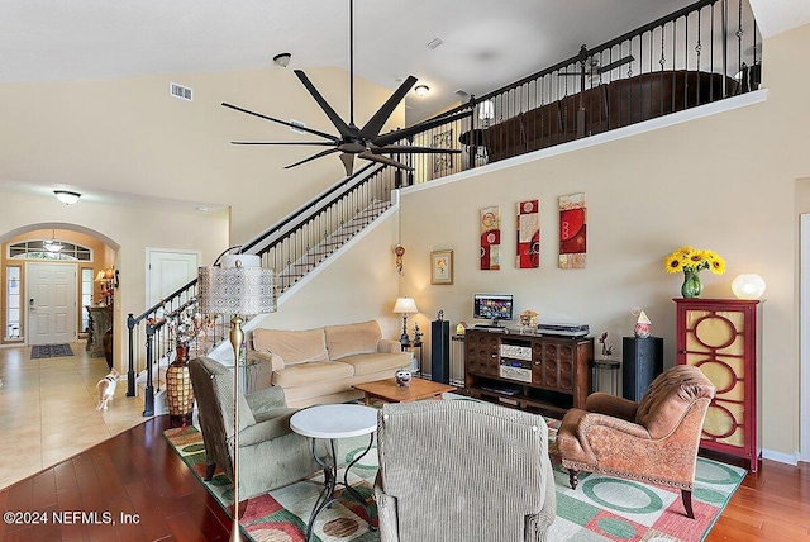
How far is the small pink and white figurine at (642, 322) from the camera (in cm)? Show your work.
Endpoints: (643, 310), (641, 338)
Physical size ~ 28.1 cm
Size in the image = sqrt((643 - 641)**2 + (338 - 310)**2) = 28 px
Focal length ~ 420 px
Depth = focal length * physical size / size in the image = 420 * 28.1 / 28 = 421.5 cm
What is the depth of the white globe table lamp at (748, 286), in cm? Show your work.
Endpoints: (731, 286), (766, 286)
Physical size ~ 30.8 cm
Size in the image = 766 - 731 = 35 px
Depth = focal length * physical size / size in the image = 420 * 30.8 / 35 = 369.6 cm
